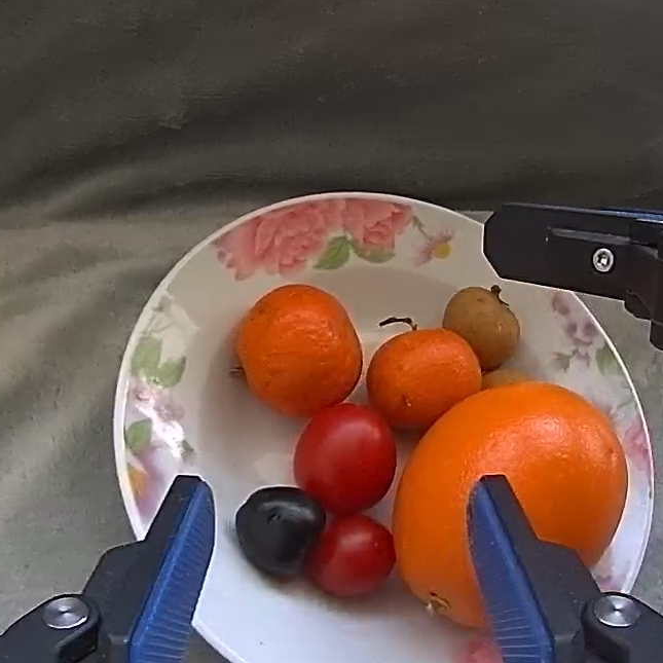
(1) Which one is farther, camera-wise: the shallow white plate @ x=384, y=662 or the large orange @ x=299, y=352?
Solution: The large orange.
